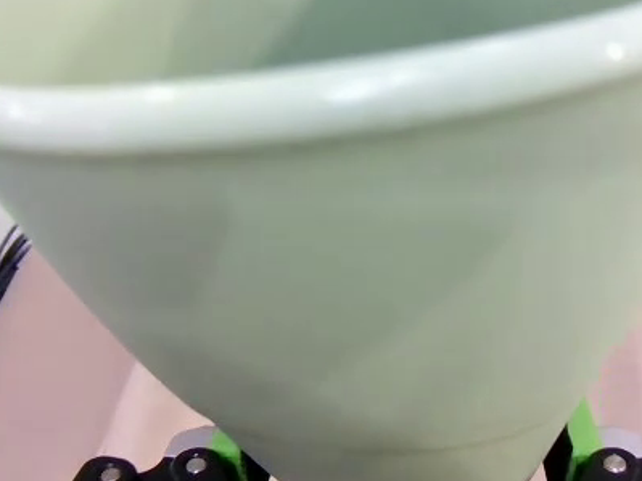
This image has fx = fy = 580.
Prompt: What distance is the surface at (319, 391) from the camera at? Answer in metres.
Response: That's 0.064 metres.

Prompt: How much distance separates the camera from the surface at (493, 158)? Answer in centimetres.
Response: I'd say 4.0 centimetres.

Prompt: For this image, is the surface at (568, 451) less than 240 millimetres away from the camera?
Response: Yes.

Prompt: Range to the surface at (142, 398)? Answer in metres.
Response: Somewhere near 0.325 metres.

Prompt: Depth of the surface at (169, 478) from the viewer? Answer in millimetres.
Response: Roughly 100 millimetres from the viewpoint.

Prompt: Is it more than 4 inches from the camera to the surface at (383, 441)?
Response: No.

